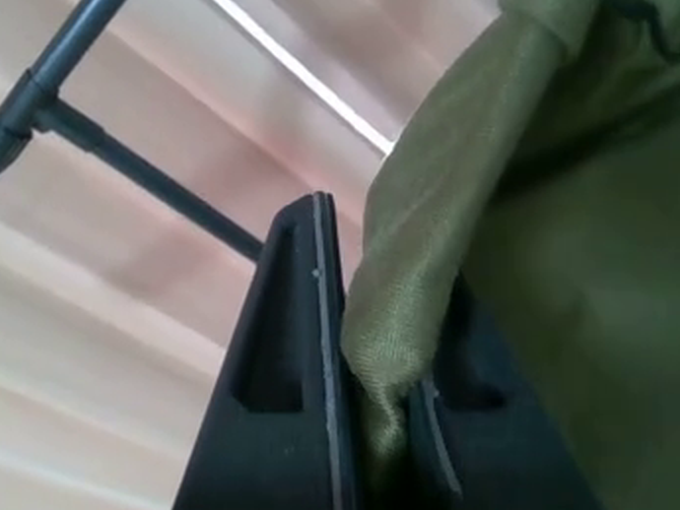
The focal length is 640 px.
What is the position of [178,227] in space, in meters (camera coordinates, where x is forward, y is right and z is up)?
(0.830, -0.211, 0.037)

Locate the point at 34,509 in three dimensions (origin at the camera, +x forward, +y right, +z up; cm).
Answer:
(106.8, -51.9, -43.2)

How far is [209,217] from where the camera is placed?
0.497 m

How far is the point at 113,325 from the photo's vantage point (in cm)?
89.6

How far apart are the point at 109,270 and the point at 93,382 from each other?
0.690 feet

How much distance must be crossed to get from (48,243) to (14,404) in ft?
0.970

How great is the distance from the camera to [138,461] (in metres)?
1.065

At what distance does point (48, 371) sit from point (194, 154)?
1.327 feet

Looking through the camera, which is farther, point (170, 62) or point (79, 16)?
point (170, 62)

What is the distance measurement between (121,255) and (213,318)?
16.8 centimetres

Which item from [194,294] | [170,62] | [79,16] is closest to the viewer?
[79,16]

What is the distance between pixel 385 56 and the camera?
731 millimetres

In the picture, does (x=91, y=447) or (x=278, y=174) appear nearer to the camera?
(x=278, y=174)

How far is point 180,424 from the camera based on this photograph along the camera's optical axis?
103.8 cm

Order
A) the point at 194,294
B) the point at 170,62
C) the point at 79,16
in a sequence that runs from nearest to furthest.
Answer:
the point at 79,16, the point at 170,62, the point at 194,294

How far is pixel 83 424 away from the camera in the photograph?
98.7cm

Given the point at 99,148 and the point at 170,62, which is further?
the point at 170,62

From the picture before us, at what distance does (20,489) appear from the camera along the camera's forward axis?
1035mm

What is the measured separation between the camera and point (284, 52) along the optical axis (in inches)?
27.50

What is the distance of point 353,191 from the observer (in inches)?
33.33

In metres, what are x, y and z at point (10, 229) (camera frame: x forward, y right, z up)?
(0.768, -0.404, 0.032)

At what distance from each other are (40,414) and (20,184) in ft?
1.309

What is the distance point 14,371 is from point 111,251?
25.0 centimetres
